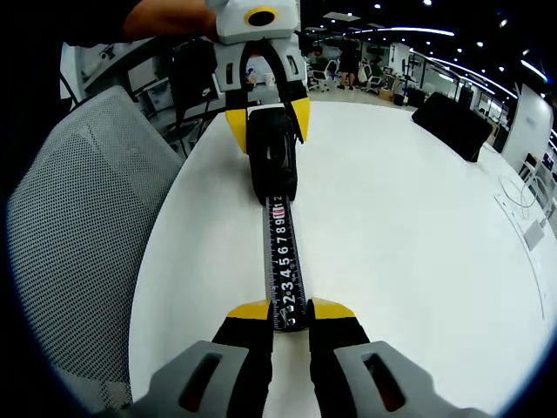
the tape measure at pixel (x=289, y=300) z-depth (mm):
117
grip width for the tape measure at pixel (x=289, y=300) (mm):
23
